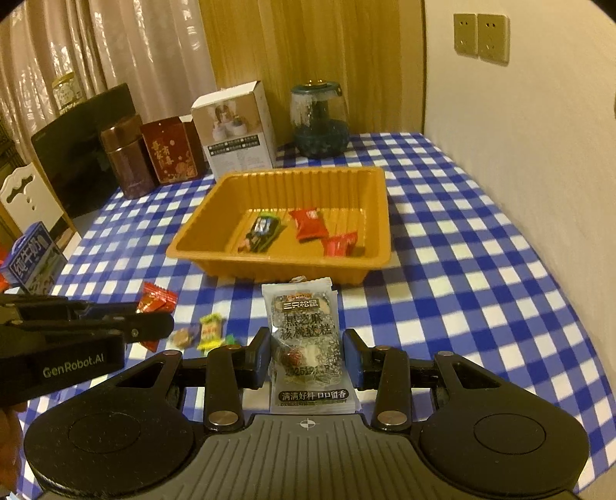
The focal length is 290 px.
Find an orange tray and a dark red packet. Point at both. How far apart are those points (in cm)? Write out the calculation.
Orange tray: at (349, 197), depth ≈ 44.5 cm
Dark red packet: at (308, 223), depth ≈ 41.2 cm
Gap in the image plane ≈ 8.1 cm
Depth gap = 44.5 - 41.2 = 3.3 cm
Straight-line distance = √(gap in the image plane² + depth gap²) = √(8.1² + 3.3²) = 8.7 cm
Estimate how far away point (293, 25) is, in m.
0.466
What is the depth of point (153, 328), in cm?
15.2
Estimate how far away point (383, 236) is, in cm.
30.7
